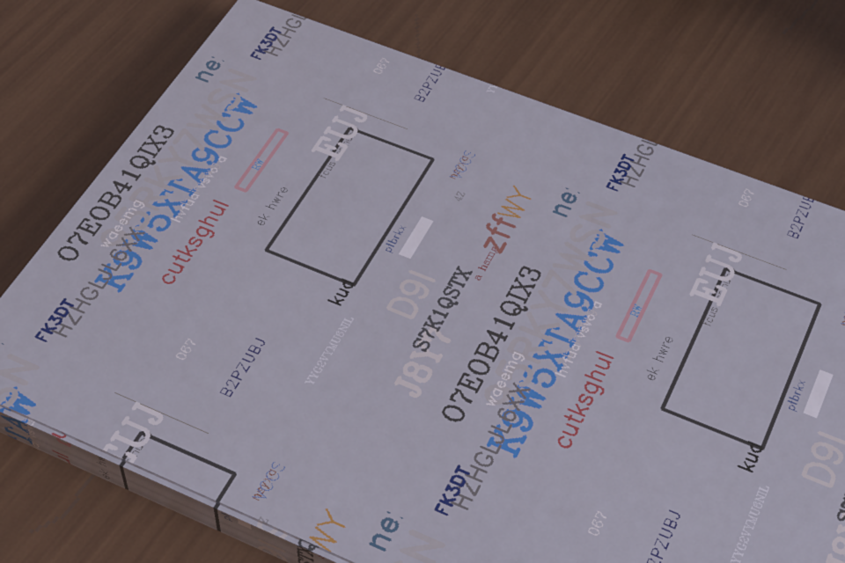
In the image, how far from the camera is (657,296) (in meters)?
0.321

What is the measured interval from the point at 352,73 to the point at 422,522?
115 mm

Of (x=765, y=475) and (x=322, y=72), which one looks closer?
(x=765, y=475)

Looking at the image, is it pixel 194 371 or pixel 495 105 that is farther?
pixel 495 105

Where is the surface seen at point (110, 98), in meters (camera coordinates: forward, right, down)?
(0.363, -0.072, -0.042)

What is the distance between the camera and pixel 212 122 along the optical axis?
34.6 cm

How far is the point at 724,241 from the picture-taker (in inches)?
12.99

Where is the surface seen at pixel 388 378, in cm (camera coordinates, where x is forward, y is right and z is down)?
(30.7, -0.7, 1.9)

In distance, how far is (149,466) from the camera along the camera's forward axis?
29.4 centimetres

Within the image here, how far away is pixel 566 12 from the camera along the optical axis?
1.262 feet

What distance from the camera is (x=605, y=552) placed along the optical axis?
0.938 feet

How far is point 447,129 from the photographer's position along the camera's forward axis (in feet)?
1.138

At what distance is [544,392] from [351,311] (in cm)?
4.2

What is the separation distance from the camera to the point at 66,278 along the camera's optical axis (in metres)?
0.319

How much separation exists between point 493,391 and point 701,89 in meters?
0.106

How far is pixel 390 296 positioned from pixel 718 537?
0.081 m

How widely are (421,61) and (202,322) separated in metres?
0.086

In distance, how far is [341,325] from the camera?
31.4 cm

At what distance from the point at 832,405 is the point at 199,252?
131 mm

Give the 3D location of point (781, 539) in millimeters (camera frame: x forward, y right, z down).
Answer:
(288, 66, 47)
